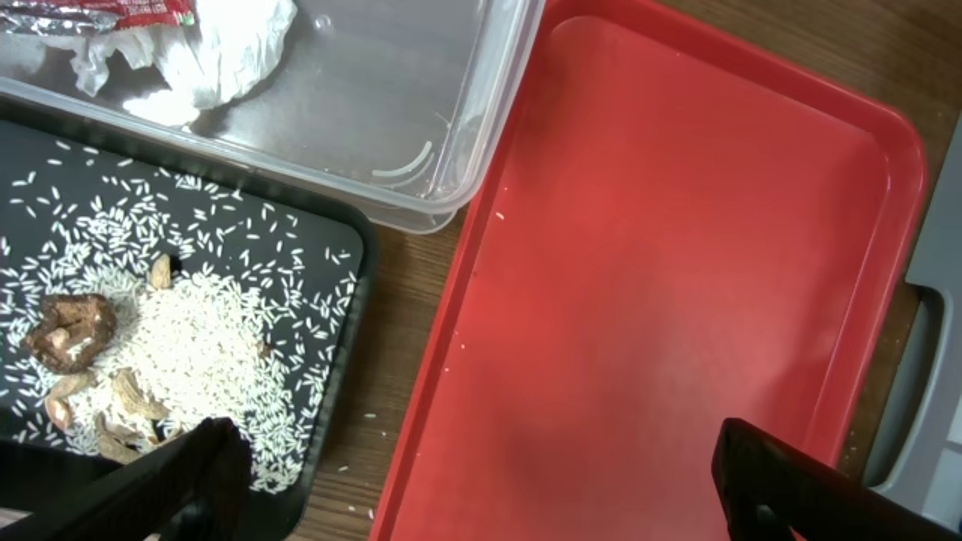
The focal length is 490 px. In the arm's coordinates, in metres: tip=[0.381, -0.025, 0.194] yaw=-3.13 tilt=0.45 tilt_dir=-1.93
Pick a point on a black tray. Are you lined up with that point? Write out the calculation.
Black tray: pixel (41, 472)
Spot straight below the gripper: (425, 313)
Error right in the picture ≈ -0.203 m
Error up in the picture ≈ -0.081 m
Picture right, in the arm's axes = (cos(yaw), sin(yaw)) = (cos(-3.13), sin(-3.13)) = (-1.000, -0.012)
Picture up, in the arm's axes = (-sin(yaw), cos(yaw)) = (0.012, -1.000)
Move = error right × picture right + error up × picture up = -0.203 × (-1.000, -0.012) + (-0.081) × (0.012, -1.000) = (0.202, 0.083) m
Target = tip + move = (0.381, -0.025) + (0.202, 0.083) = (0.583, 0.058) m
Length of the move = √(0.202² + 0.083²) = 0.218 m
Lined up (within 0.02 m)? 0.218 ≥ 0.02, so no
